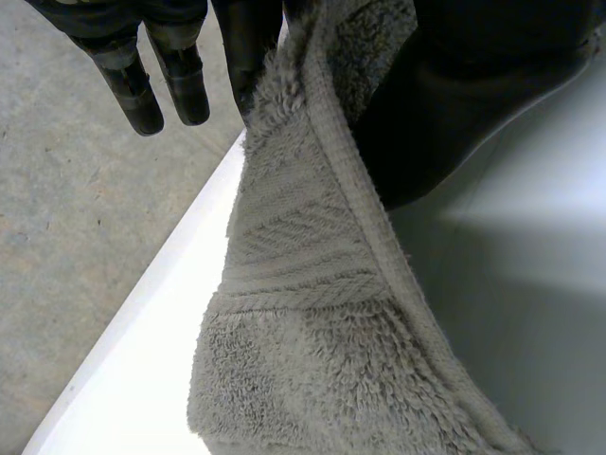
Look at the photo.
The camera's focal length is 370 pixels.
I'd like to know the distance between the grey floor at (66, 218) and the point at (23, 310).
143 millimeters

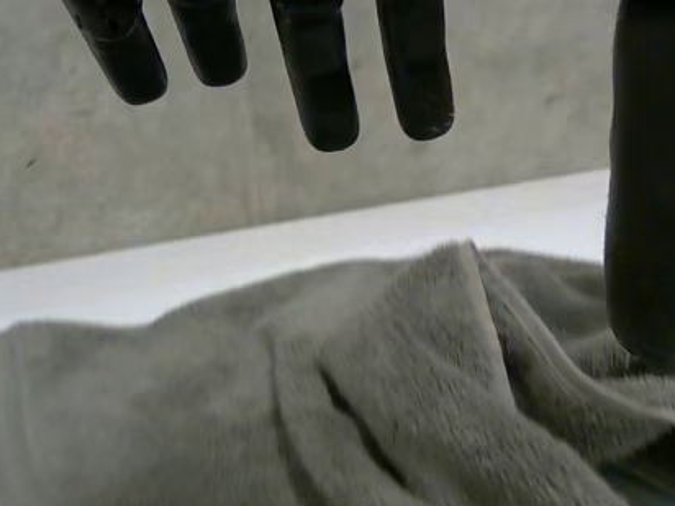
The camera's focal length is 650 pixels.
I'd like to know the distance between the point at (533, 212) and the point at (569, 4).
306 millimeters

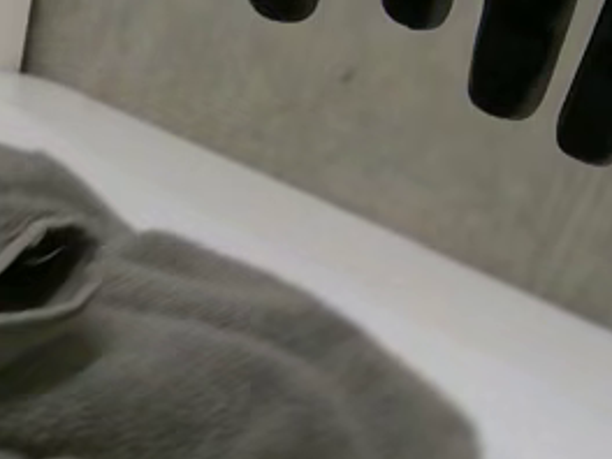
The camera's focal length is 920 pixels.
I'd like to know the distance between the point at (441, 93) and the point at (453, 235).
107 millimeters

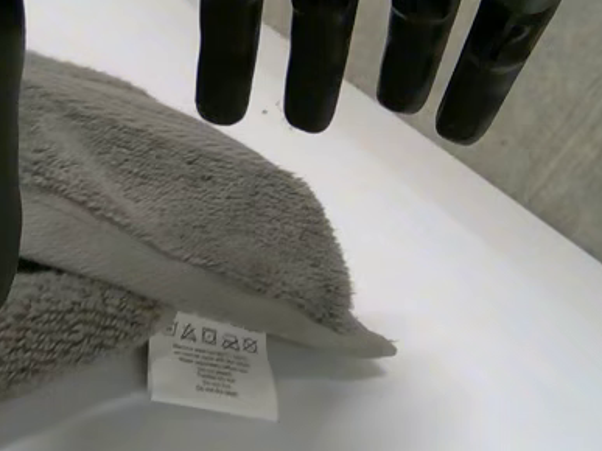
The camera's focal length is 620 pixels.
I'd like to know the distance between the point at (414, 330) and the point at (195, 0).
570 millimeters

